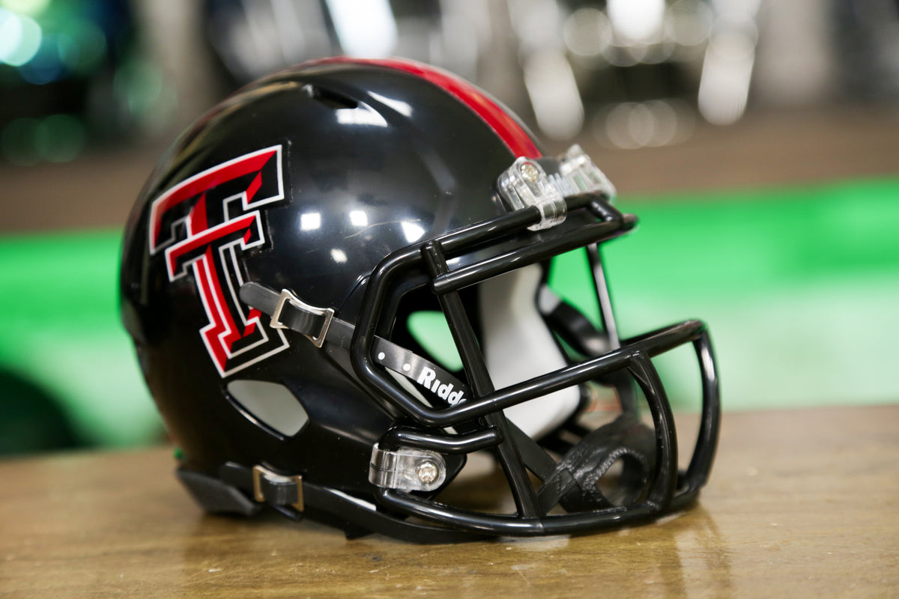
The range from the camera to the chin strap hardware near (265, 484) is 36 cm.
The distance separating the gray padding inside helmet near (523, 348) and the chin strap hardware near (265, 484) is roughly 9 cm.
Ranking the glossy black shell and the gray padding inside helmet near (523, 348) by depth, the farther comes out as the gray padding inside helmet.
